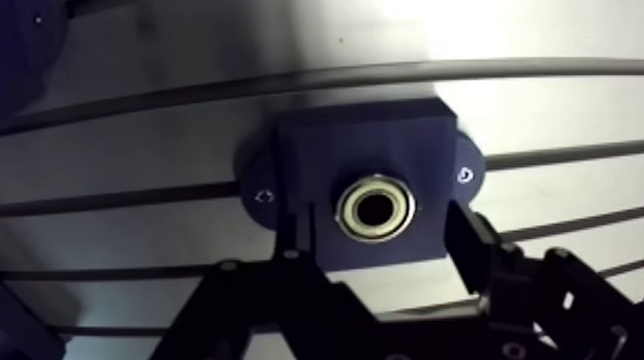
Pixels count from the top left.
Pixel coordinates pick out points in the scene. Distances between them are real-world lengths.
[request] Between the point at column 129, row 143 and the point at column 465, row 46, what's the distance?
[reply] 16.4 cm
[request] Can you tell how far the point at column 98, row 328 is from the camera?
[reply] 26.1 cm
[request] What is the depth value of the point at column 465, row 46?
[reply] 18.7 cm
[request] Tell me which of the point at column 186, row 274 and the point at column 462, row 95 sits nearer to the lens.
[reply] the point at column 462, row 95
